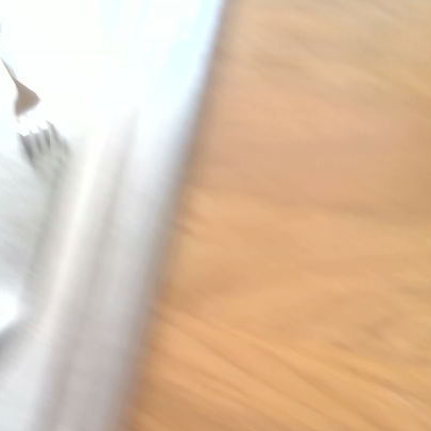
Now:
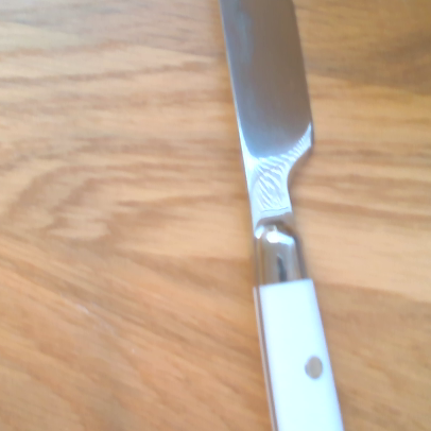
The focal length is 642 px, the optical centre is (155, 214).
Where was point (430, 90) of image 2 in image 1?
out of view
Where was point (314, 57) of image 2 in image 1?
out of view
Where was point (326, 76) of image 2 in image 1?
out of view
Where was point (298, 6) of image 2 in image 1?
out of view
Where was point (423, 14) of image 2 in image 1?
out of view
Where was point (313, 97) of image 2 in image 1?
out of view
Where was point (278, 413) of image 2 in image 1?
out of view
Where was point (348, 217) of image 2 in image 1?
out of view
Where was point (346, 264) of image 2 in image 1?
out of view
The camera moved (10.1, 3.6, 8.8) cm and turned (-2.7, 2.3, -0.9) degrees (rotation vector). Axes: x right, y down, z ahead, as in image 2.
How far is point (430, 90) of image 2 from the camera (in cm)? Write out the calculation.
Same point in image 1: out of view, so can't triangulate
Estimated depth ≈ 16.3 cm
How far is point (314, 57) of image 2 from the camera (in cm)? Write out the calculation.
Same point in image 1: out of view, so can't triangulate
Estimated depth ≈ 16.4 cm
